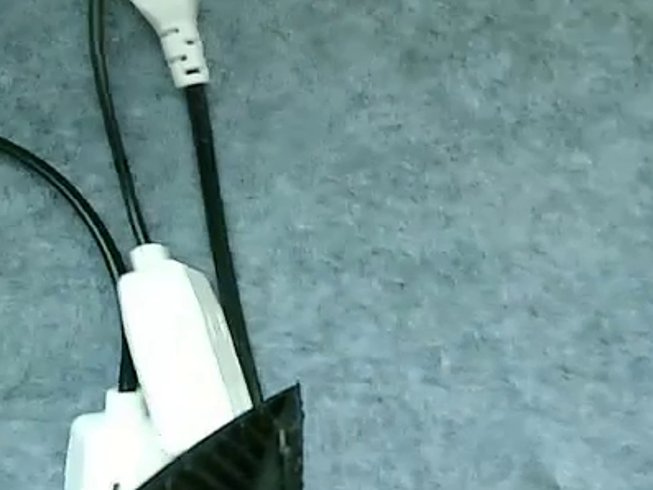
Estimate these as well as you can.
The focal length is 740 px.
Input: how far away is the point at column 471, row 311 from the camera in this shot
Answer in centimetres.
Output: Depth: 20.9 centimetres.
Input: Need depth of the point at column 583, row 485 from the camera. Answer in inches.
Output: It's roughly 8.3 inches from the lens.
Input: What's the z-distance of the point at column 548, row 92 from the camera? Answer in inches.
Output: It's 8.0 inches away.
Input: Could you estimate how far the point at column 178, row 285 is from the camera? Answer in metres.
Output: Depth: 0.190 metres.
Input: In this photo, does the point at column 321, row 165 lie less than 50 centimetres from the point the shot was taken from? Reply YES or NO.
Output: YES.
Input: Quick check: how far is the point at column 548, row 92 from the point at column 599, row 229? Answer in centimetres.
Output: Close to 4.0 centimetres.
